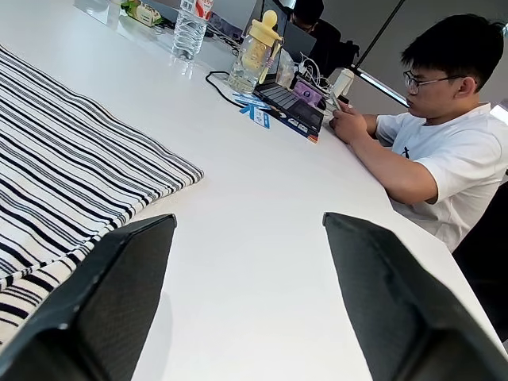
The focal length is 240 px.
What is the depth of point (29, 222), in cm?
15.7
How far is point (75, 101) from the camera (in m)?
0.278
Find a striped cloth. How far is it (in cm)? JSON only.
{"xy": [80, 171], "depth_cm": 20.8}
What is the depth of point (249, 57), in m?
0.594
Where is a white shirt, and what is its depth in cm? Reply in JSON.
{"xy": [463, 151], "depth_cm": 58.1}
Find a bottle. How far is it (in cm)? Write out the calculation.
Pixel: (194, 12)
Edge pixels: (176, 24), (205, 31)
Size in pixels = sqrt((205 - 176)^2 + (31 - 24)^2) = 30 px
Physical size: about 6.8 cm
Distance = focal length * physical size / size in pixels = 240 * 6.8 / 30 = 54.4 cm
